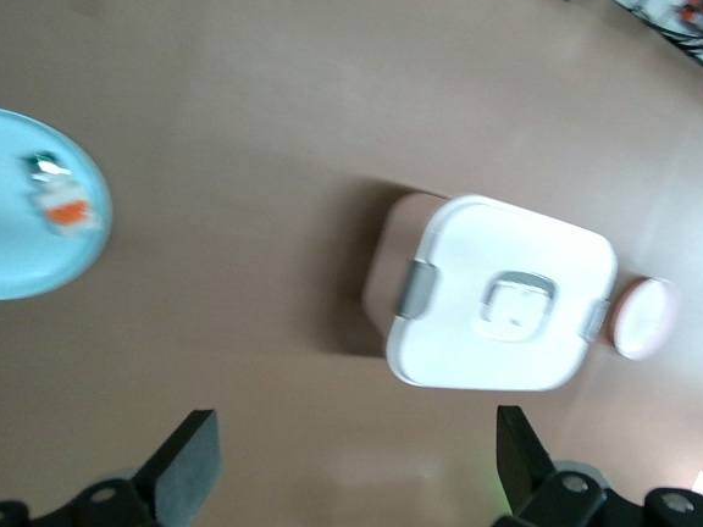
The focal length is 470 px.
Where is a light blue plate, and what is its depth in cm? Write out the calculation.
Pixel: (37, 259)
Opposite edges: (53, 129), (53, 288)
Size in the image = 288 - 129 = 159 px
Physical size: about 16.0 cm
Depth = focal length * physical size / size in the image = 470 * 16.0 / 159 = 47.3 cm
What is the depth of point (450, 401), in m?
0.813
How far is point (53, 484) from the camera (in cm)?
55.0
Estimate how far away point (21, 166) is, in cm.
45.2
